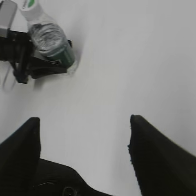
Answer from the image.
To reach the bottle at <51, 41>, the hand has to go left.
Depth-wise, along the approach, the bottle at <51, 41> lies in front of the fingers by 252 mm.
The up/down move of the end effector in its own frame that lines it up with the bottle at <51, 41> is 8 mm up.
